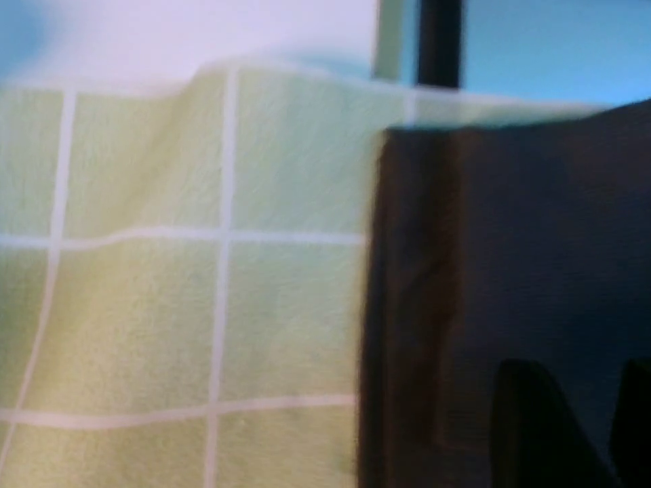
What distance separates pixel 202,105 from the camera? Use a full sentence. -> Pixel 202,105 has a depth from the camera of 13.5cm.
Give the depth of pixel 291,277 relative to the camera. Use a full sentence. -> The distance between the lens and pixel 291,277 is 13.7cm.
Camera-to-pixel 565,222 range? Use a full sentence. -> Pixel 565,222 has a depth from the camera of 14.6cm.
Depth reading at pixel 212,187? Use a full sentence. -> Looking through the camera, pixel 212,187 is about 13.1cm away.
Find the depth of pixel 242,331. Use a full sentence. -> The camera is separated from pixel 242,331 by 13.3cm.
